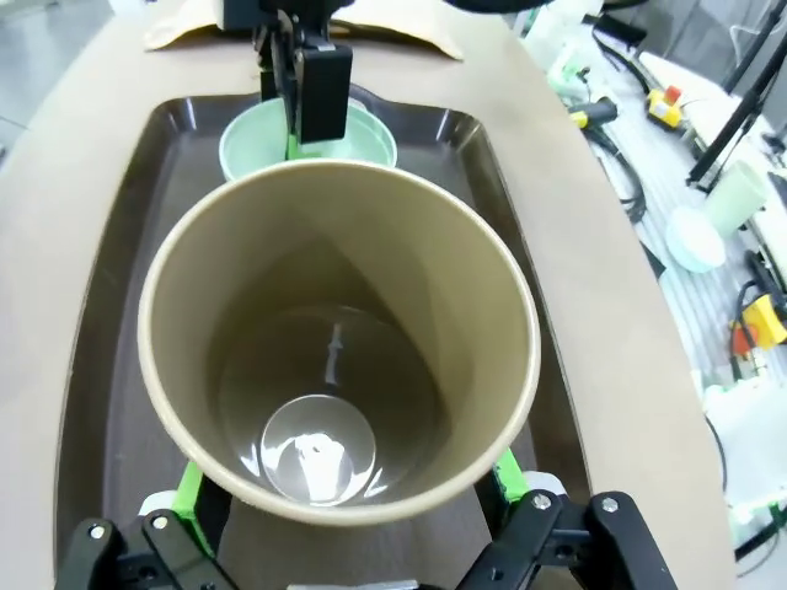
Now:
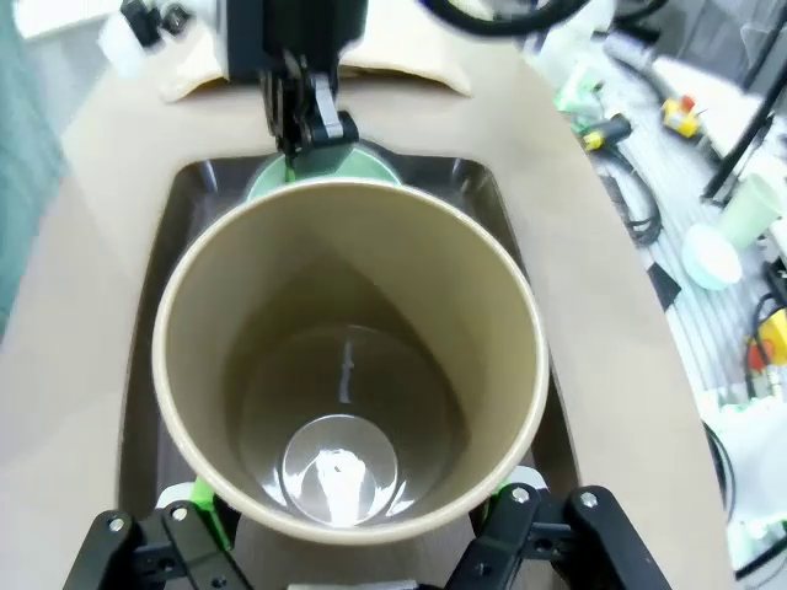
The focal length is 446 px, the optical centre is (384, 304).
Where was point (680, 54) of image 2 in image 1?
[666, 55]
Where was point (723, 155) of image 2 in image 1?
[708, 145]
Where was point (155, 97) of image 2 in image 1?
[138, 45]
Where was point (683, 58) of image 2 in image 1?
[668, 58]
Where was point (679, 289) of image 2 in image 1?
[663, 268]
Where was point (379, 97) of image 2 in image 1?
[368, 54]
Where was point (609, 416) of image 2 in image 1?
[605, 376]
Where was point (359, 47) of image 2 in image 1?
[350, 6]
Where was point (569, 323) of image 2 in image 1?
[562, 280]
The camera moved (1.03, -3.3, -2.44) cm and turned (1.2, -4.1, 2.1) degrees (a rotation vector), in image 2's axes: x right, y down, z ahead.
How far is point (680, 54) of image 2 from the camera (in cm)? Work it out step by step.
Same point in image 1: (666, 55)
Lens distortion: too large to triangulate
Depth by eye ~ 262.3 cm
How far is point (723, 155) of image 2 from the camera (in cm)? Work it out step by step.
Same point in image 1: (708, 145)
Lens distortion: too large to triangulate
Depth by eye ~ 74.0 cm
